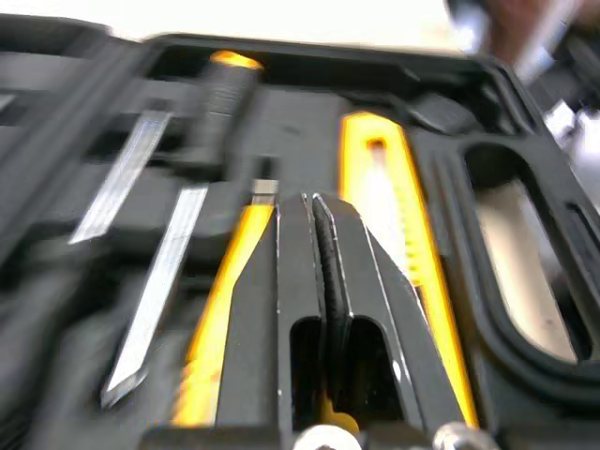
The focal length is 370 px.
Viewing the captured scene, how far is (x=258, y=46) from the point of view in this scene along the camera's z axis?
185 mm

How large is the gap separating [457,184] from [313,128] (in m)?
0.06

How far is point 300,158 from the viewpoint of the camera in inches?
5.74

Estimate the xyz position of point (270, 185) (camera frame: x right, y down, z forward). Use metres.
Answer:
(-0.011, -0.014, 0.137)

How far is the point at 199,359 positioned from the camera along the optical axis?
0.321ft

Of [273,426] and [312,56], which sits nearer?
[273,426]

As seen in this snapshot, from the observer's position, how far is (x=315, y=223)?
0.262ft

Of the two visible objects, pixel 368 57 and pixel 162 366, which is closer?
pixel 162 366

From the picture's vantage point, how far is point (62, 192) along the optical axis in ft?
0.43

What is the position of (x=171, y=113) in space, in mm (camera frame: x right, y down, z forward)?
(-56, -49, 162)

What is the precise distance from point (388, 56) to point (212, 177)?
0.368 ft

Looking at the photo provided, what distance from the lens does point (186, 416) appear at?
9.0 centimetres

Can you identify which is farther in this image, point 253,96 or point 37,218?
point 253,96

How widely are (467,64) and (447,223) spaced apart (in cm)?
10.5

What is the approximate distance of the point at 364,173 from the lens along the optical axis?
141mm

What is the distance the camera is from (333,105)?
0.17 meters

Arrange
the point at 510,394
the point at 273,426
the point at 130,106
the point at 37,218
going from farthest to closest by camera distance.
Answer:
the point at 130,106
the point at 37,218
the point at 510,394
the point at 273,426

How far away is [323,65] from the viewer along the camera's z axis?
18.7 cm

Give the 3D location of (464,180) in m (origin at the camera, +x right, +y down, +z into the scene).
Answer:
(0.058, -0.015, 0.129)

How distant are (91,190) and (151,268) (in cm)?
3.9

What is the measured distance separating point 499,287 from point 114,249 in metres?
0.12

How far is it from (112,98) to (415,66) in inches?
5.71

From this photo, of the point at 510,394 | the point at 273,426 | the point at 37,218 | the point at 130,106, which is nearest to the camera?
the point at 273,426
